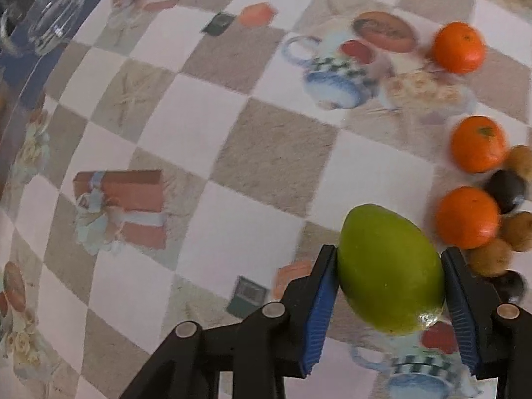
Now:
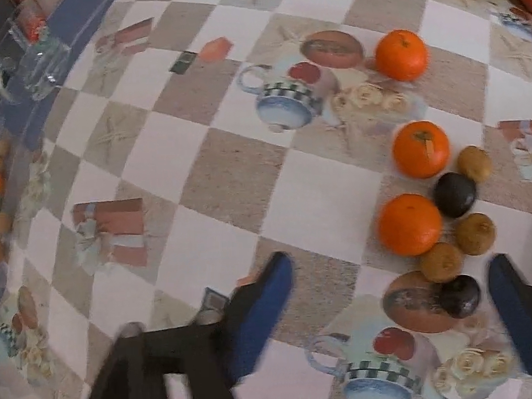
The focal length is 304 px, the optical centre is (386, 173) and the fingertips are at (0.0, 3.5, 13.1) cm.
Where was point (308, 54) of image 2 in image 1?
[361, 32]
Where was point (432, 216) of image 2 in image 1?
[492, 211]
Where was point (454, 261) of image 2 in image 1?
[507, 256]
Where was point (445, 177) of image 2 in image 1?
[498, 174]
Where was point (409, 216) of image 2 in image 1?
[473, 210]
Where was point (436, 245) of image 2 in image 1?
[492, 240]
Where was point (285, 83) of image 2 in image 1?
[336, 59]
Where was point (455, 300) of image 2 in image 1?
[504, 294]
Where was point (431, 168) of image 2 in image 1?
[488, 164]
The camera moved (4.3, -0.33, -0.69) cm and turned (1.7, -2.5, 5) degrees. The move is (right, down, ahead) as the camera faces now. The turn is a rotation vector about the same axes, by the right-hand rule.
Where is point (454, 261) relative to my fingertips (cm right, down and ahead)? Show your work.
In image 1: (507, 256)
Lens distortion: too large to triangulate
Depth ≈ 16.5 cm
Right of the camera ≈ 3.8 cm
Down from the camera ≈ 5.0 cm
From the fingertips = (right, down, depth) - fingertips = (3.8, 5.0, 16.5) - (0.0, 3.5, 13.1) = (3.8, 1.5, 3.4) cm
Would closing now pinch that exact spot? no
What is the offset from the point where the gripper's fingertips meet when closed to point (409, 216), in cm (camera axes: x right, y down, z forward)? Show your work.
In image 1: (473, 210)
Lens distortion: small
Corrected for the turn = (473, 210) rotated by (-1.7, 2.5, -5) degrees = (491, 211)
Disparity in x = 491 - 409 = 82 px
Pixels from centre = 491 - 386 = 105 px
Depth = (focal length * move right - pixels from centre * move ahead) / disparity = (304 * 4.3 - 105 * (-0.69)) / 82 = (1307.2 - (-72.45)) / 82 = 1379.65 / 82 = 16.8 cm
Right of the camera = (x - centre x) * depth / focal length = (409 - 386) * 16.8 / 304 = 1.3 cm
Down from the camera = (y - centre y) * depth / focal length = (216 - 173) * 16.8 / 304 = 2.4 cm
From the fingertips = (right, down, depth) - fingertips = (1.3, 2.4, 16.8) - (0.0, 3.5, 13.1) = (1.3, -1.1, 3.7) cm
Would closing now pinch that exact spot? no
